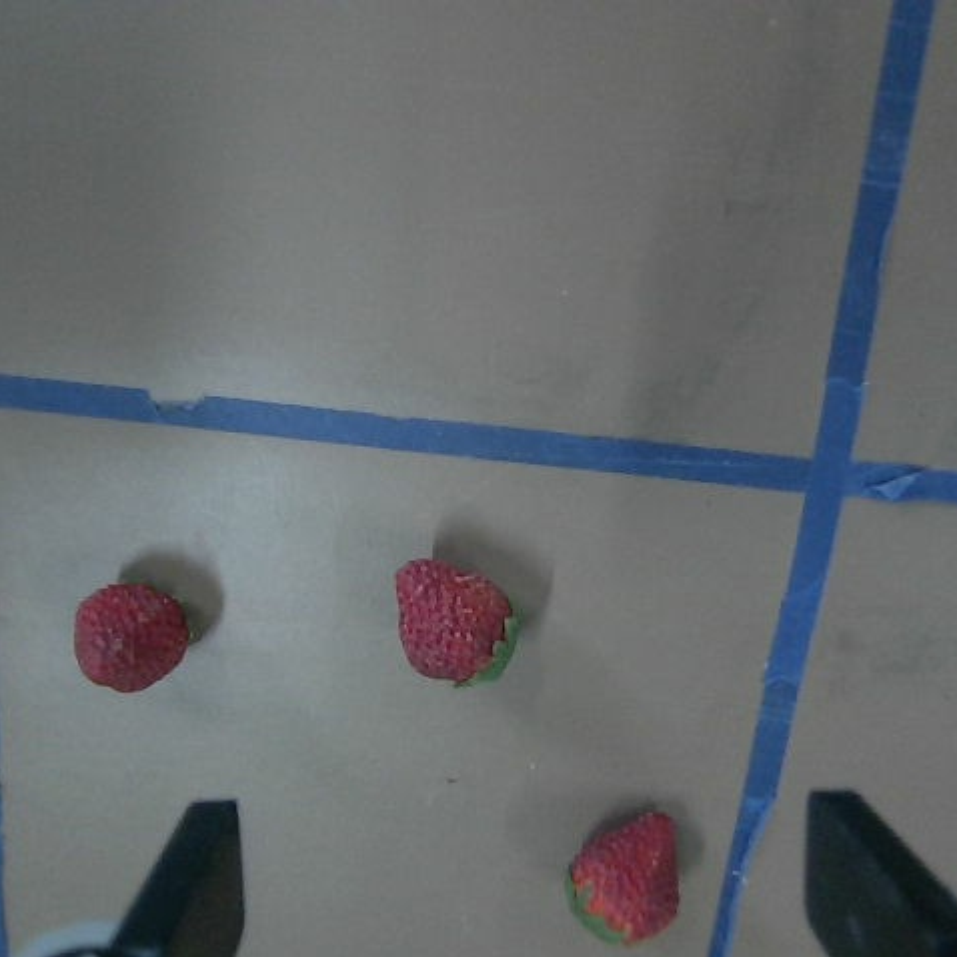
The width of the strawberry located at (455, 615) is 31 millimetres.
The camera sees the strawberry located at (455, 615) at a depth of 243 millimetres.
